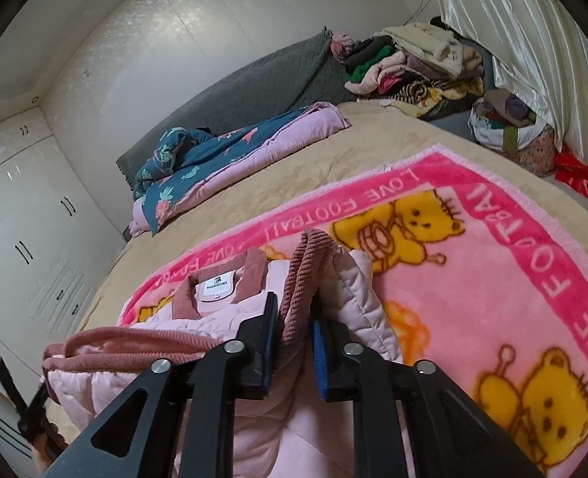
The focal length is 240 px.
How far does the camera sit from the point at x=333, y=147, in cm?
~85.7cm.
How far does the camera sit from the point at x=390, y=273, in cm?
~32.0cm.
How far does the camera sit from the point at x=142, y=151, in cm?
~167.1cm.
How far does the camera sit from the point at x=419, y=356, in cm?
~20.7cm.
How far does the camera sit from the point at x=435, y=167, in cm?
~43.4cm.
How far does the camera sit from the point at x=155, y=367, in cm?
~6.0cm.
